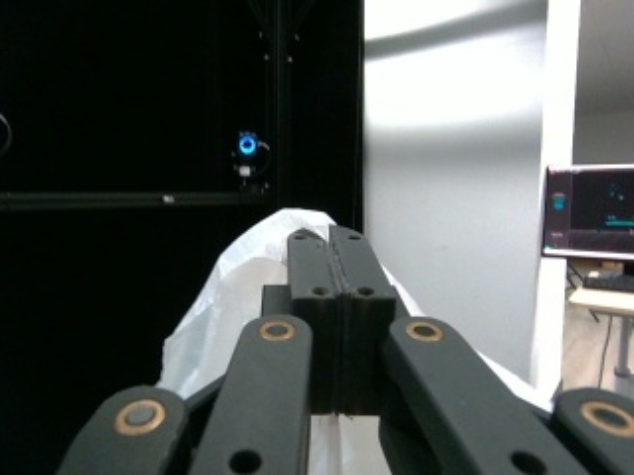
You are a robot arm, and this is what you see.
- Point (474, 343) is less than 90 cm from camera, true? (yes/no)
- No
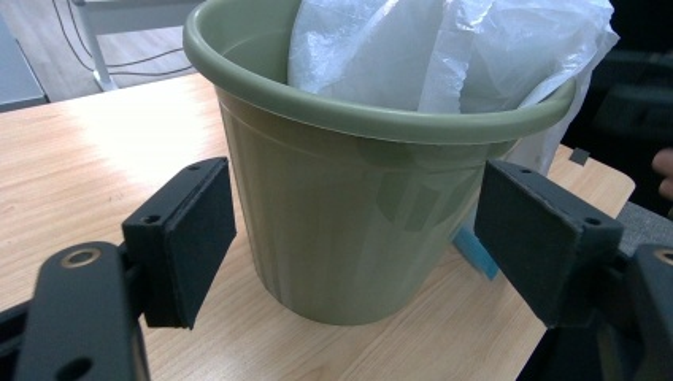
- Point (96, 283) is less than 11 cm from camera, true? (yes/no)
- Yes
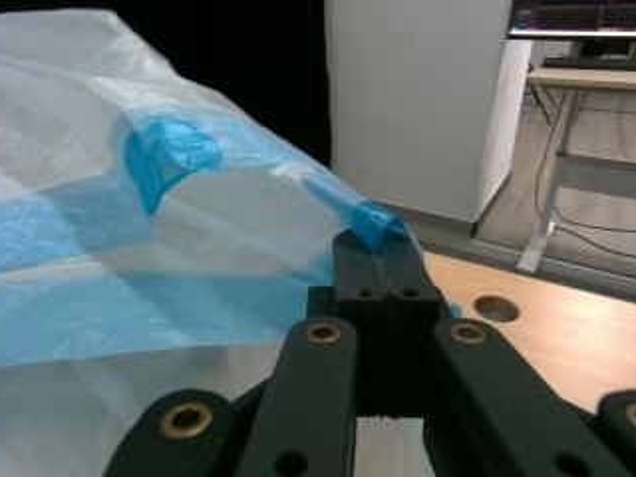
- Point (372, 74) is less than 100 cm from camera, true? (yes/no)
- No
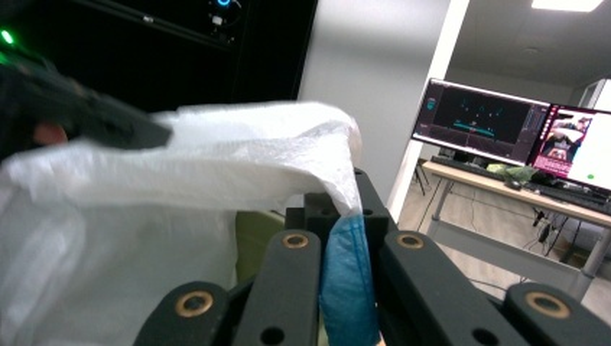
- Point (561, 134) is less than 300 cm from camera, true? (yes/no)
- Yes
